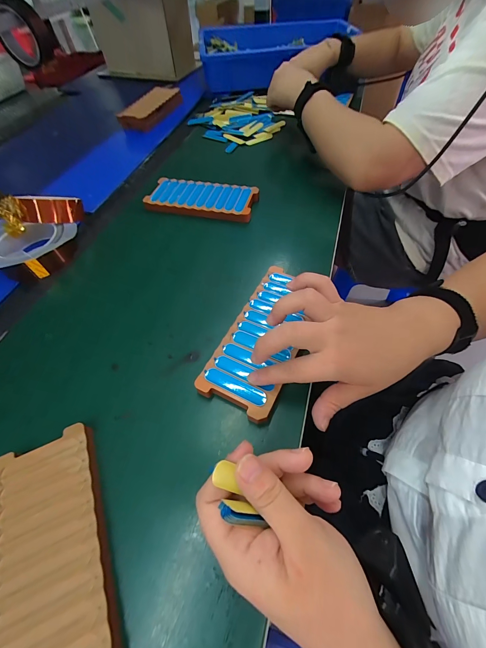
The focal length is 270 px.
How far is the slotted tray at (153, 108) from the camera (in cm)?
66.3
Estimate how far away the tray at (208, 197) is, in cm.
44.6
